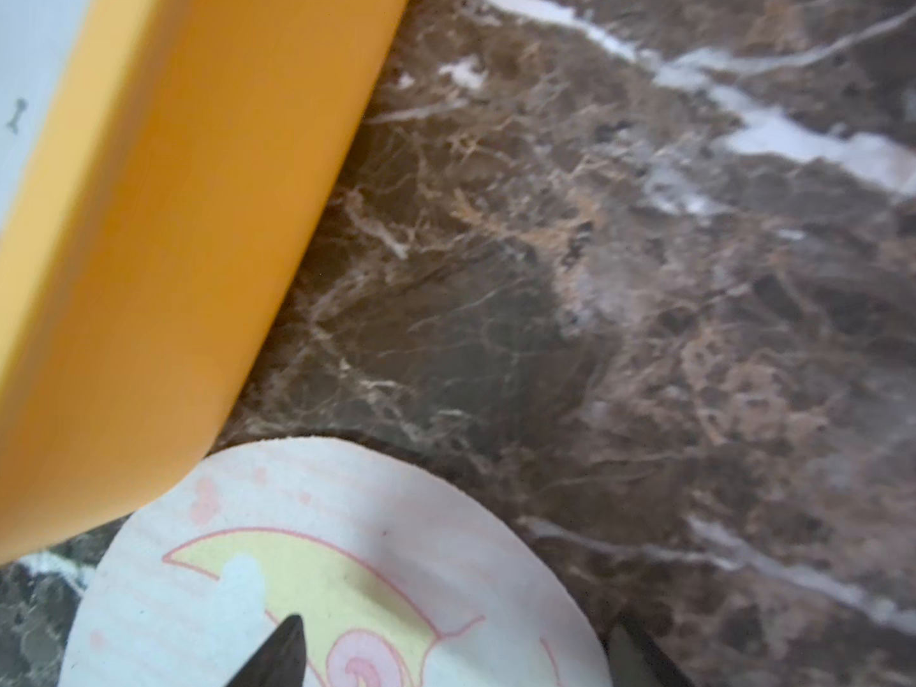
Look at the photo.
How long is a straight line from the fingertips to the coaster at 451,637? Answer in mm. Tell me briefly.
Approximately 23 mm.
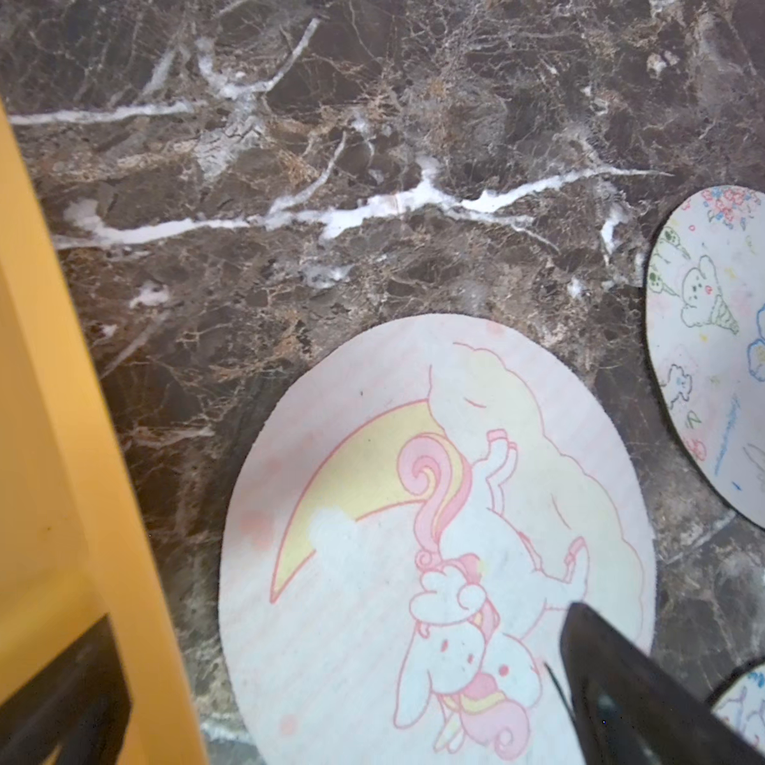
How long is a straight line from the fingertips to the moon-print coaster at 437,503? Answer in mm. Tell me briefly.
Approximately 75 mm.
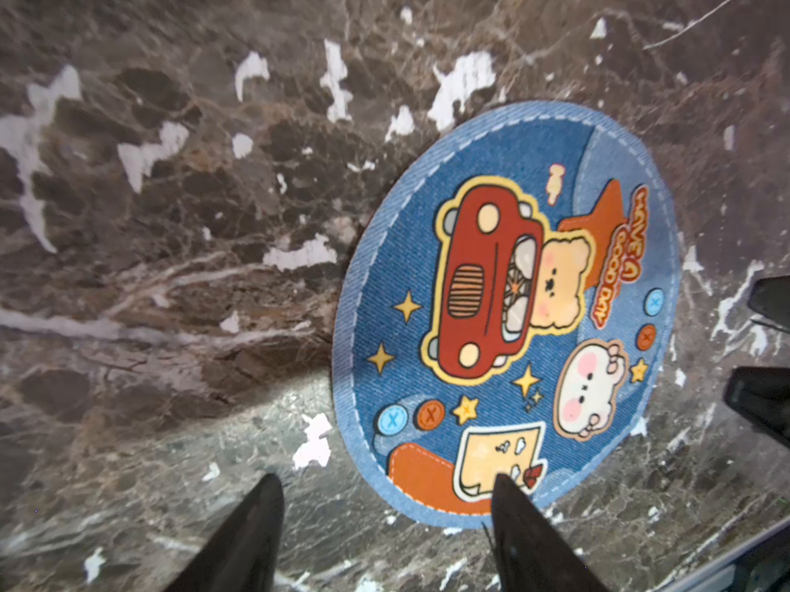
How long is a straight line from the fingertips to the blue-rimmed coaster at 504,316? Answer in mm. Tell me briefly.
Approximately 83 mm.
